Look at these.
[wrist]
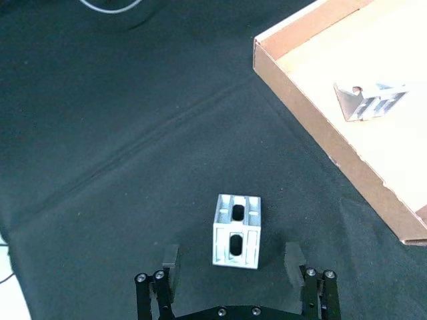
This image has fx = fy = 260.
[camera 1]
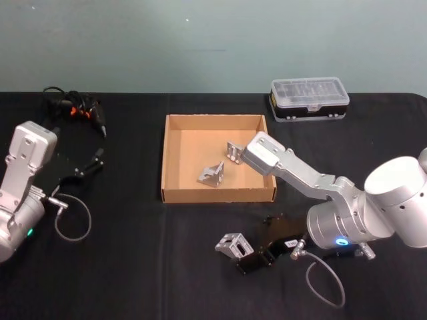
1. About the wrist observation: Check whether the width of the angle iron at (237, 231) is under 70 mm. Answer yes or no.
yes
